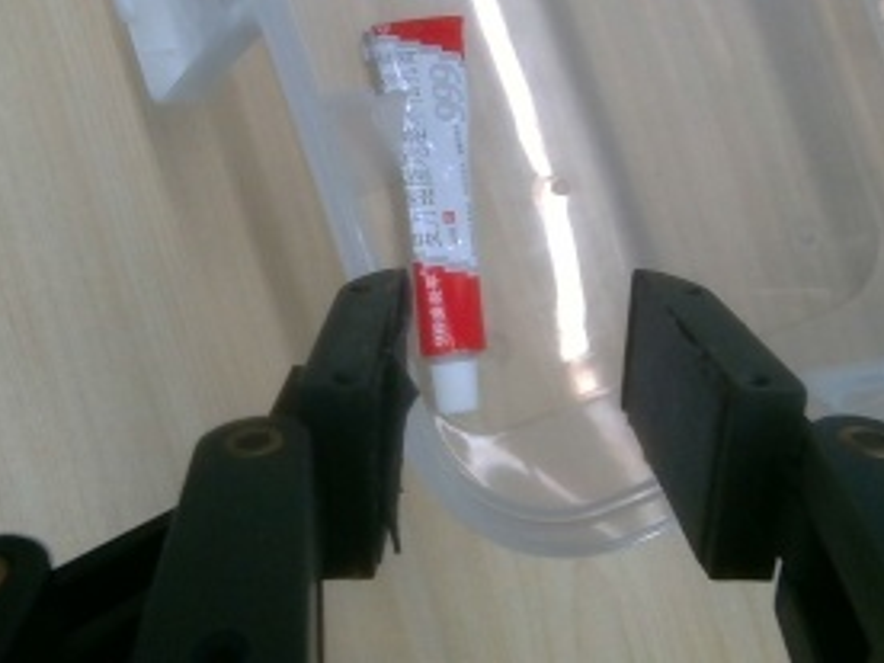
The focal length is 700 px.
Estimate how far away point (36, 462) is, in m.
0.222
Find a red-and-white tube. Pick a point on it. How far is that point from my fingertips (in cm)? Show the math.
Where the fingertips would meet: pixel (508, 319), depth ≈ 11.2 cm
Red-and-white tube: pixel (414, 46), depth ≈ 22.7 cm
Ahead = object depth - fingertip depth = 22.7 - 11.2 = 11.5 cm
Right of the fingertips ≈ -2.1 cm
Down from the fingertips ≈ -8.2 cm
Total distance = sqrt(ahead^2 + right^2 + down^2) = sqrt(11.5^2 + (-2.1)^2 + (-8.2)^2) = 14.3 cm
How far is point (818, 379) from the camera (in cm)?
24.9
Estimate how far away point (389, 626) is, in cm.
23.1
